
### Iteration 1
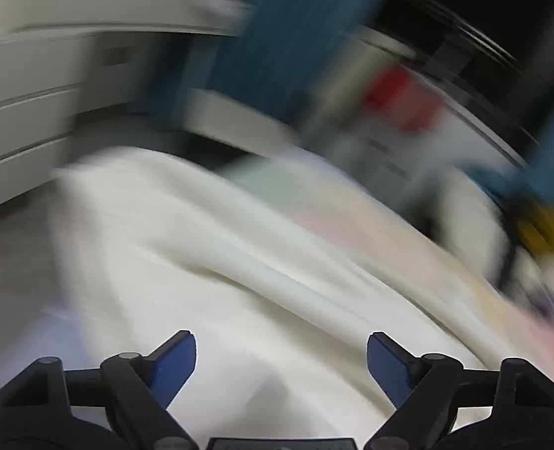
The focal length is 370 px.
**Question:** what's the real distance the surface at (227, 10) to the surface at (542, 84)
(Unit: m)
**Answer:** Somewhere around 1.50 m.

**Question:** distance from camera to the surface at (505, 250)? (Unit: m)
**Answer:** That's 1.11 m.

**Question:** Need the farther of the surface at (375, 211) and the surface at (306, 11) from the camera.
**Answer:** The farther one is the surface at (306, 11).


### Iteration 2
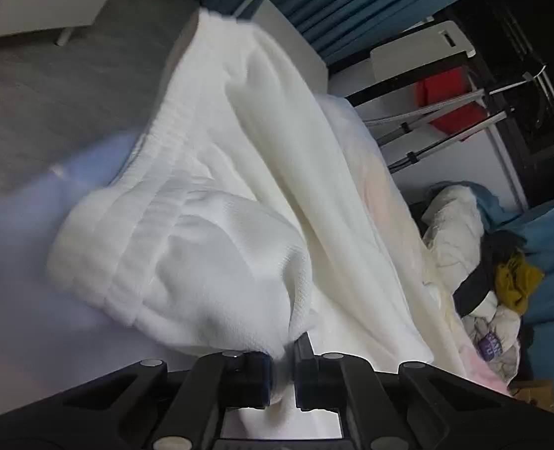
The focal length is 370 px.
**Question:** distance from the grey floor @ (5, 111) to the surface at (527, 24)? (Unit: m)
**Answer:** Somewhere around 2.14 m.

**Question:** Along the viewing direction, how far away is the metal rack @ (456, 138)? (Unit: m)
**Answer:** Roughly 1.29 m from the viewpoint.

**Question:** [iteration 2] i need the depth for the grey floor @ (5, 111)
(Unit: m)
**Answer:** Looks like 0.83 m.

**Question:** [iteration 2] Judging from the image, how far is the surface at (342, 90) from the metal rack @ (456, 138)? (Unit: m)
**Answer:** About 0.61 m, straight-line.

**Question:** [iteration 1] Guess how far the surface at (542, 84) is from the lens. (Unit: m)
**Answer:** Maybe 1.37 m.

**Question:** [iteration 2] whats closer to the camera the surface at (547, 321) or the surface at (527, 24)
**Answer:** Going with the surface at (527, 24).

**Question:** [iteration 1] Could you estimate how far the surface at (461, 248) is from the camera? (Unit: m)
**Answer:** Estimated at 1.07 m.

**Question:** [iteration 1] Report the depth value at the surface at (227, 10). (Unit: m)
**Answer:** That's 1.39 m.

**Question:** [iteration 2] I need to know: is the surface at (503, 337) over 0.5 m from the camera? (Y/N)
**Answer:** Y

